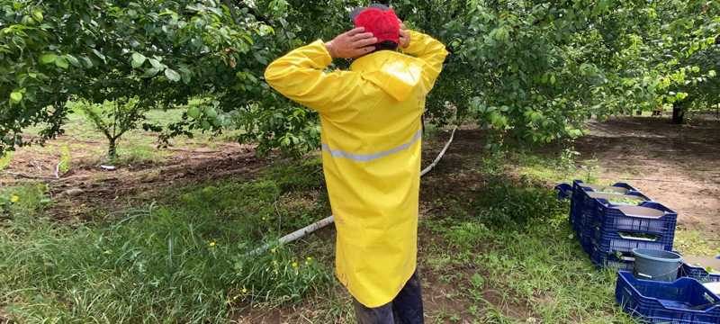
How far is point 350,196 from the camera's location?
1902 mm

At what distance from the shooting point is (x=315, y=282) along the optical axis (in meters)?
3.16

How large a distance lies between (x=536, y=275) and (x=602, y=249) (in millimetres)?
574

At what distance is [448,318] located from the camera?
2945 mm

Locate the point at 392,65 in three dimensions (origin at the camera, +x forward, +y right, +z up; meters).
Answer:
(1.78, 0.13, 0.38)

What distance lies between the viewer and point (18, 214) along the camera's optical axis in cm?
411

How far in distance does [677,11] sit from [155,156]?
8198 millimetres

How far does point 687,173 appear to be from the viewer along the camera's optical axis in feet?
22.9

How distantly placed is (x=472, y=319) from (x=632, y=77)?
2.70 meters

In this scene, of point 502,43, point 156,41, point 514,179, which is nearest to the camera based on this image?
point 156,41

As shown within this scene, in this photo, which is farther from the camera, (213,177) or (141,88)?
(213,177)

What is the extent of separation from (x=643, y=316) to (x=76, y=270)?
371cm

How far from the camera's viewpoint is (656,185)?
6.18 meters

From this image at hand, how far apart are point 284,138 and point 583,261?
2.66 meters

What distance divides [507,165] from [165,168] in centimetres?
551

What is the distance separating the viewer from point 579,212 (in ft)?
13.7

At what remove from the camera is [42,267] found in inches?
125

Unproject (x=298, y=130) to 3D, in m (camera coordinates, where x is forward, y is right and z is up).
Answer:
(3.21, -0.44, 0.22)

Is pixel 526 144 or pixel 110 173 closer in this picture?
pixel 526 144

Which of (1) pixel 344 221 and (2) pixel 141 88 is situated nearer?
(1) pixel 344 221

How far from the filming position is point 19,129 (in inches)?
156

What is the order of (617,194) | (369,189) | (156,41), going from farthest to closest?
(617,194)
(156,41)
(369,189)

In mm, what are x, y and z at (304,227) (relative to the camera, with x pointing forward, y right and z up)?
(4289, -527, -622)
